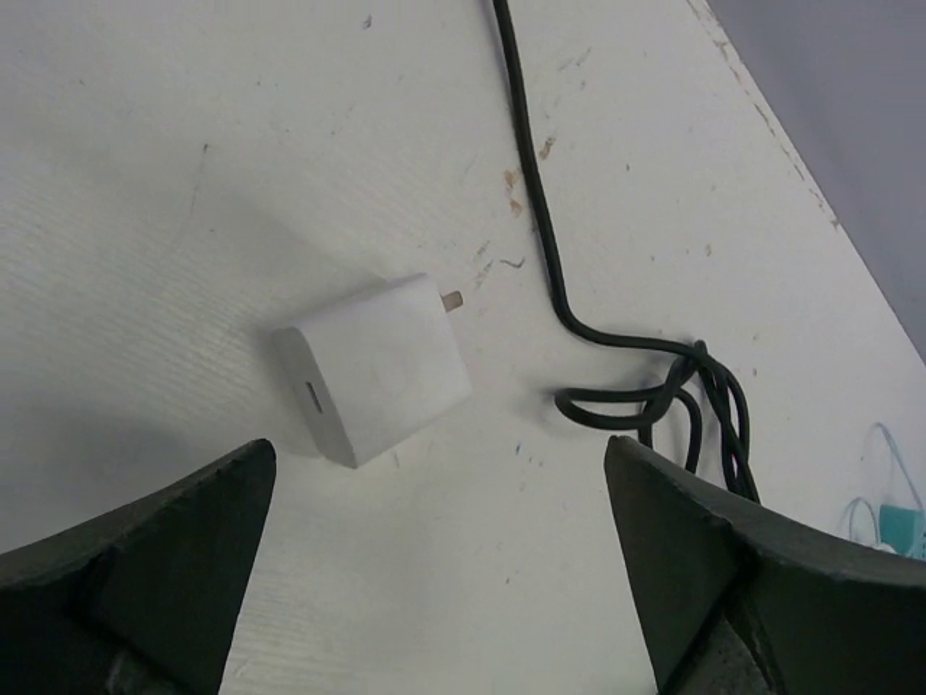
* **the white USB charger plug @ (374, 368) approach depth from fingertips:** 4.6 cm
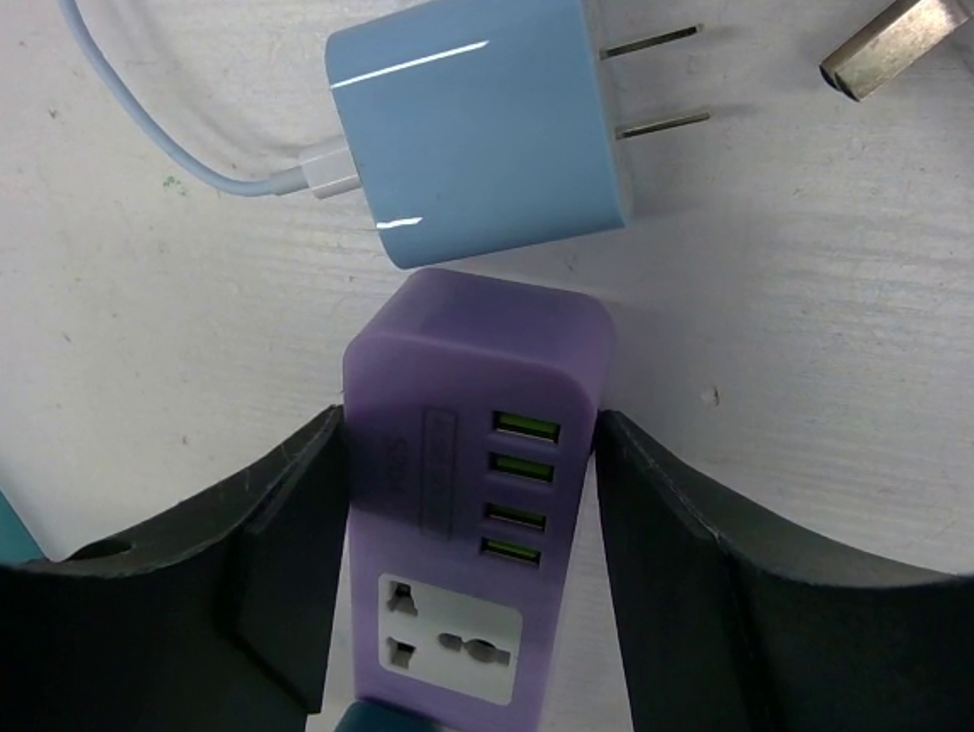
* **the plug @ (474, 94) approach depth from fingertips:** 1.1 cm
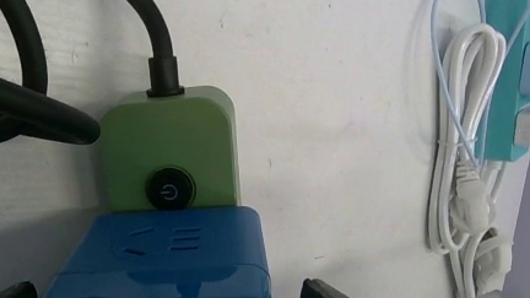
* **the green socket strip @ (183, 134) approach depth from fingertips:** 4.3 cm
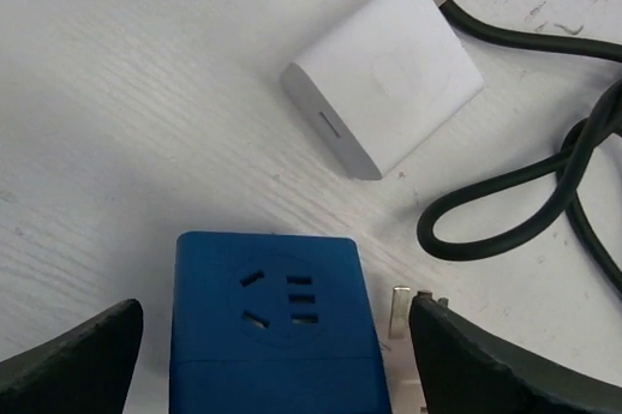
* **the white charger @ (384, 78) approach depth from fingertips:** 7.1 cm
